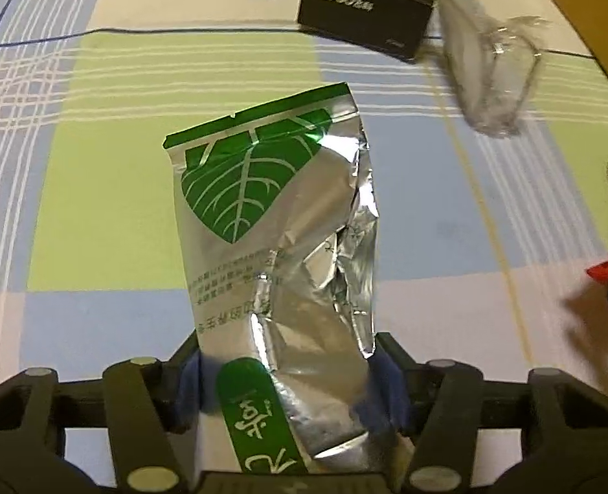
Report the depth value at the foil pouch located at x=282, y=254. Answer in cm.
13.6 cm

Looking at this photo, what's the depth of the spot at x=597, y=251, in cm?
23.6 cm

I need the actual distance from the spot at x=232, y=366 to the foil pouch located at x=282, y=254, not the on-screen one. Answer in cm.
3.4 cm

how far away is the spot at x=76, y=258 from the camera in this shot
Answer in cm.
19.5 cm

